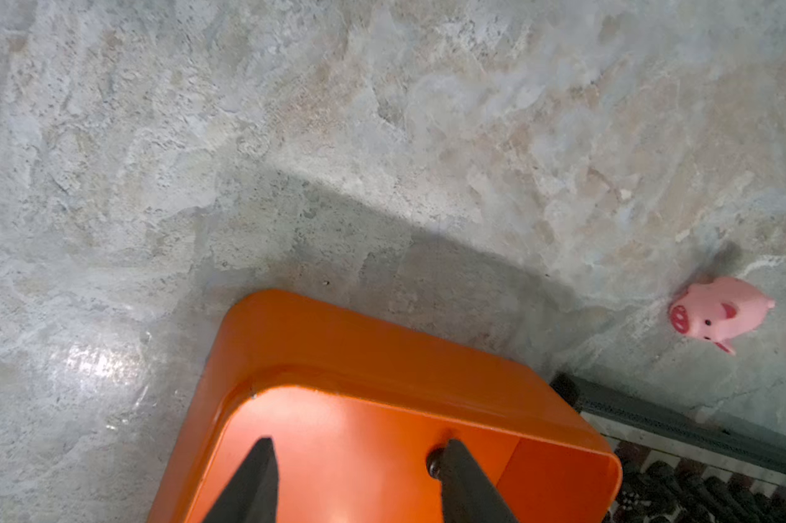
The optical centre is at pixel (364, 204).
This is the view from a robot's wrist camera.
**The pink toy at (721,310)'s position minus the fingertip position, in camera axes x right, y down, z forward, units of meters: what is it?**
(0.203, -0.003, 0.140)

